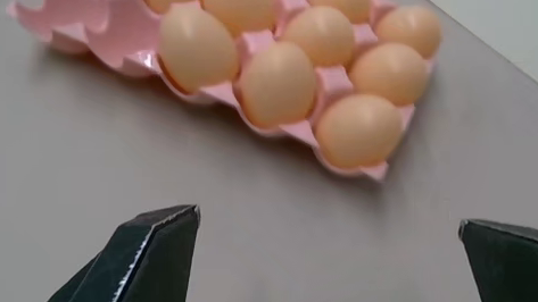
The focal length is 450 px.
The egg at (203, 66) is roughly 0.038 m across.
